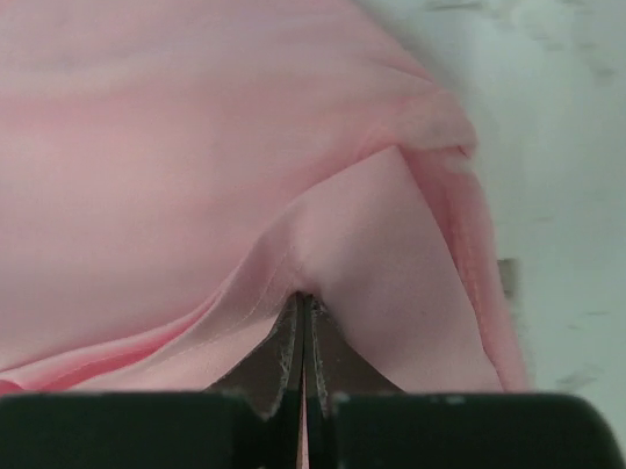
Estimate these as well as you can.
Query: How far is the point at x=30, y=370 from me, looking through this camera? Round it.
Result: Its depth is about 17 cm.
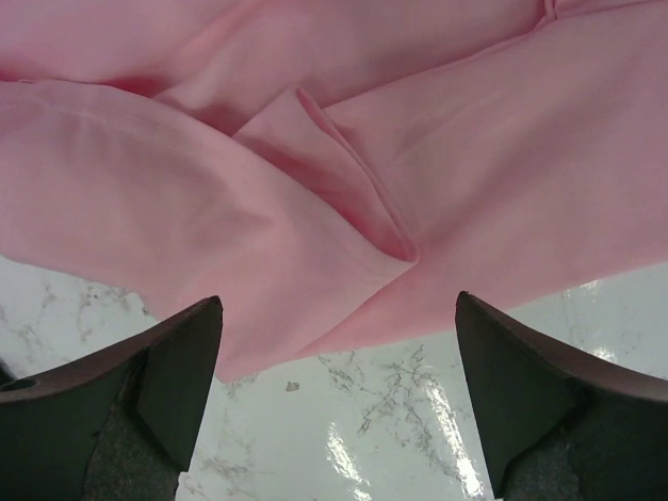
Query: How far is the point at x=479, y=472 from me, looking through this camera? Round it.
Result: Its depth is about 27 cm.
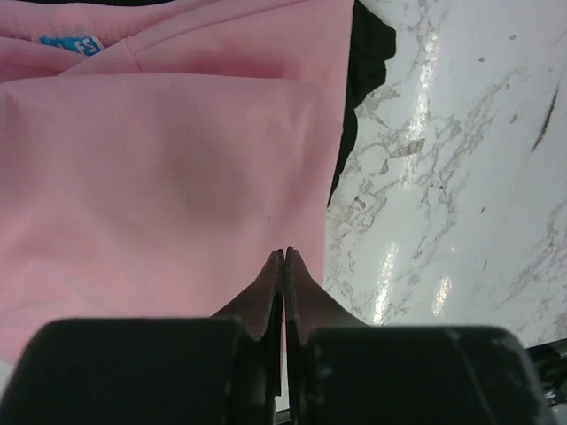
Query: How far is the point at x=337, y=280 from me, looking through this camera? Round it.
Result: Its depth is about 29 cm.
